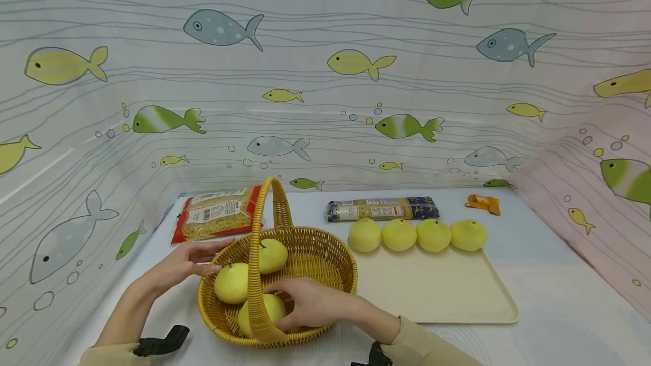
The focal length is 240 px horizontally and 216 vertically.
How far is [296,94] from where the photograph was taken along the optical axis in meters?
0.556

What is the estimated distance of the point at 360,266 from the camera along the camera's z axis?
509 millimetres

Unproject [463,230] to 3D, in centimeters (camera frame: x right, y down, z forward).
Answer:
(28.3, 11.1, 50.6)

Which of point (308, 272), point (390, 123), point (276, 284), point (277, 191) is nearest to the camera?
point (276, 284)

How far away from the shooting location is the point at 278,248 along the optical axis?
0.461 m

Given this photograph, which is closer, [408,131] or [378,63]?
[378,63]

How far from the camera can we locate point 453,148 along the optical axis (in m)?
0.636

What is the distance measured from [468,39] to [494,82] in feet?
0.408

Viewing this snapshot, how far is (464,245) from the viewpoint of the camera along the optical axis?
1.707 feet

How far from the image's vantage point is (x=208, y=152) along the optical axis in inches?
24.88

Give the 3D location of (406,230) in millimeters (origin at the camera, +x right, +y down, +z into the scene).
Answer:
(165, 113, 511)

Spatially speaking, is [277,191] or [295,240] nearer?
[277,191]

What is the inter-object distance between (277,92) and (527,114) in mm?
593

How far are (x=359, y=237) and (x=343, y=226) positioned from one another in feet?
0.357

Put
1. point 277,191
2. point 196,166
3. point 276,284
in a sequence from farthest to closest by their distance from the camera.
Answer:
point 196,166
point 277,191
point 276,284

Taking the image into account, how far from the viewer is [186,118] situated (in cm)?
56.9

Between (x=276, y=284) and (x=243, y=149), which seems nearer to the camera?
(x=276, y=284)

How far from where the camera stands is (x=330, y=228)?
0.615 m

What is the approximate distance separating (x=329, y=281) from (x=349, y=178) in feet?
1.060

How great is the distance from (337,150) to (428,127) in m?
0.241

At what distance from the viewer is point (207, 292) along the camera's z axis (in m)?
0.413

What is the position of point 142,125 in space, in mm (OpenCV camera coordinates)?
(-416, -141, 529)

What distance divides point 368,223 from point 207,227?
1.258ft
